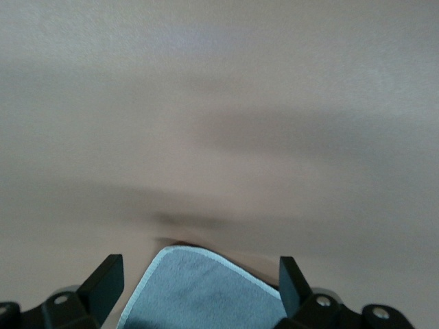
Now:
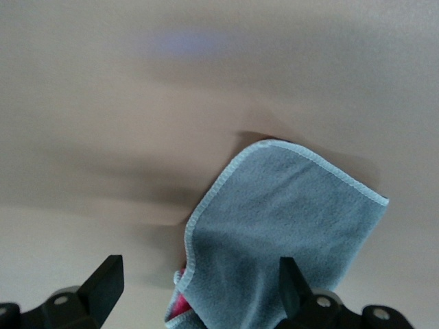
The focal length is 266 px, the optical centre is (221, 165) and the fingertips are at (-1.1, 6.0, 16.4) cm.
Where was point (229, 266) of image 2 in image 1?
out of view
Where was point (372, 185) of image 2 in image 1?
[272, 282]
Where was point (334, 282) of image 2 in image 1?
out of view
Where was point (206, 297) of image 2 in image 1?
out of view
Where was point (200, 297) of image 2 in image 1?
out of view
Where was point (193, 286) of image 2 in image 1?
out of view
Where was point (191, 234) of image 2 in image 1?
[123, 323]
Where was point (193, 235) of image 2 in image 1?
[126, 324]
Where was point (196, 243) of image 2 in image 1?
out of view
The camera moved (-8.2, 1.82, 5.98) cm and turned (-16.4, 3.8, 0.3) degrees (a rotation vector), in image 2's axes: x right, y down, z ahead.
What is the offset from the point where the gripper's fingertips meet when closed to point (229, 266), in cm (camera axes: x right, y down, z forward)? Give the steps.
Match in image 1: out of view, so can't triangulate
Estimated depth ~ 21.1 cm
Right of the camera = (x - centre x) * depth / focal length = (229 - 221) * 21.1 / 266 = 0.6 cm
Down from the camera = (y - centre y) * depth / focal length = (266 - 165) * 21.1 / 266 = 8.0 cm
From the fingertips = (right, down, depth) - fingertips = (0.6, 8.0, 21.1) - (-1.1, 6.0, 16.4) = (1.7, 2.0, 4.7) cm
Is that point where the fingertips would close? no
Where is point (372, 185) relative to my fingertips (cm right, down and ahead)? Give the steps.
Match in image 1: (272, 282)
Lens distortion: small
With the camera's turn undone = (272, 282) rotated by (16.4, -3.8, -0.3) degrees = (251, 198)
Disparity in x = 251 - 372 = -121 px
Pixels from centre = 251 - 221 = 30 px
Depth = (focal length * move right - pixels from centre * move ahead) / disparity = (266 * (-8.2) - 30 * 5.98) / (-121) = (-2181.2 - 179.4) / (-121) = -2360.6 / (-121) = 19.5 cm
Right of the camera = (x - centre x) * depth / focal length = (372 - 221) * 19.5 / 266 = 11.1 cm
Down from the camera = (y - centre y) * depth / focal length = (185 - 165) * 19.5 / 266 = 1.5 cm
From the fingertips = (right, down, depth) - fingertips = (11.1, 1.5, 19.5) - (-1.1, 6.0, 16.4) = (12.2, -4.5, 3.1) cm
Is that point where the fingertips would close? no
